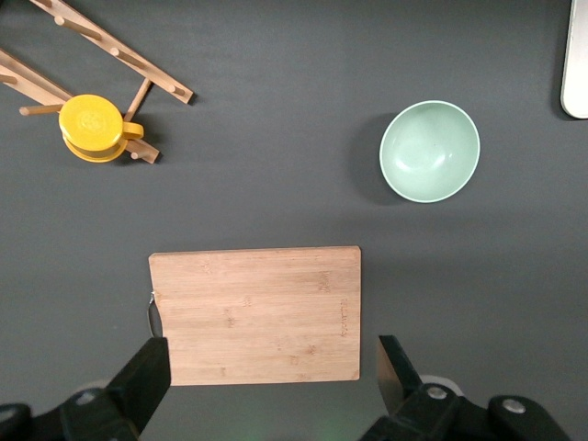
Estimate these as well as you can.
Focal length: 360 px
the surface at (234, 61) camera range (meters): 0.497
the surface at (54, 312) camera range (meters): 0.591
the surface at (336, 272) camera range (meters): 0.561
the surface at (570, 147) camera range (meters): 0.528
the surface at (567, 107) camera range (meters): 0.506
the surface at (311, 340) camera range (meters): 0.592
